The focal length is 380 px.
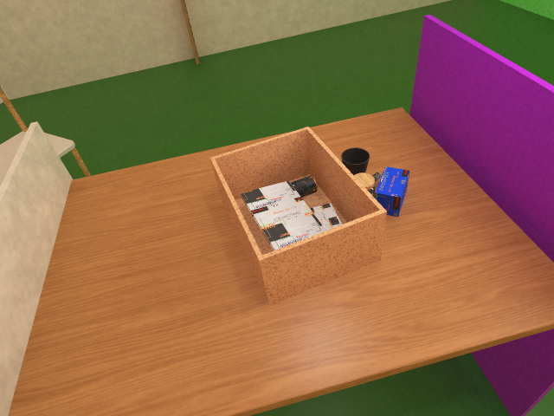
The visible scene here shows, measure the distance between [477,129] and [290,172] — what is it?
56.3cm

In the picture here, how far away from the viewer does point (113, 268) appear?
103.1 centimetres

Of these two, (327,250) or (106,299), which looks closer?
(327,250)

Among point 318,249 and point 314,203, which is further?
point 314,203

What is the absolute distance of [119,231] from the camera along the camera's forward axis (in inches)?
44.51

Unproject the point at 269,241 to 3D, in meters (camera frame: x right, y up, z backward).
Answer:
(-0.018, -0.082, -0.948)

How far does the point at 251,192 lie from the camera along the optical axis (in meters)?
1.07

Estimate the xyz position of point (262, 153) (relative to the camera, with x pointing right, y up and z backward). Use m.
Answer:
(-0.041, 0.156, -1.103)

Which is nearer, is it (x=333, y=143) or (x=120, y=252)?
(x=120, y=252)

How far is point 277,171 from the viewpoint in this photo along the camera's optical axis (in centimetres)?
116.4

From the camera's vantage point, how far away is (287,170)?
1178 mm

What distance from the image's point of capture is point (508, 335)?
0.79 m

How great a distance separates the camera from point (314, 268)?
868mm

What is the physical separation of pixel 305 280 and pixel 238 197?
393mm

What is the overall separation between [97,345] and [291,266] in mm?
477

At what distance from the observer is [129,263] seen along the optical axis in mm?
1038

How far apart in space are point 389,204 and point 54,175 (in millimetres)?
1035
